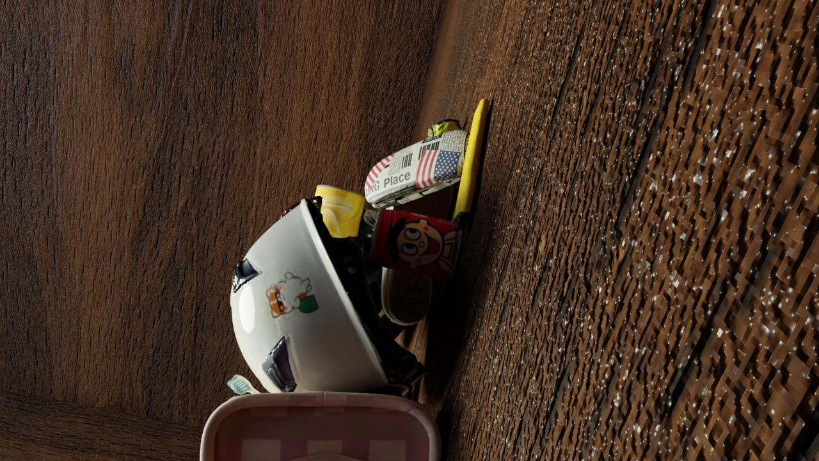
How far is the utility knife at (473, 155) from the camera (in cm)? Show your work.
Edge pixels: (483, 98), (459, 228)
True size across the view ≈ 13.9 cm
Apparent size = √((483 - 459)² + (228 - 98)²) = 132 px
Focal length ≈ 590 px
Depth = focal length · true size / apparent size = 590 · 13.9 / 132 = 62.1 cm
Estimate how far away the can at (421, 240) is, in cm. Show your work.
Edge pixels: (373, 235), (458, 253)
True size across the view ≈ 9.6 cm
Apparent size = √((458 - 373)² + (253 - 235)²) = 87 px
Depth = focal length · true size / apparent size = 590 · 9.6 / 87 = 65.1 cm
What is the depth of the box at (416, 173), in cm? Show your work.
Edge pixels: (364, 191), (464, 151)
True size across the view ≈ 12.9 cm
Apparent size = √((464 - 364)² + (191 - 151)²) = 108 px
Depth = focal length · true size / apparent size = 590 · 12.9 / 108 = 70.5 cm
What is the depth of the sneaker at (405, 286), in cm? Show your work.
Edge pixels: (428, 194), (399, 325)
True size across the view ≈ 18.2 cm
Apparent size = √((428 - 399)² + (325 - 194)²) = 134 px
Depth = focal length · true size / apparent size = 590 · 18.2 / 134 = 80.1 cm
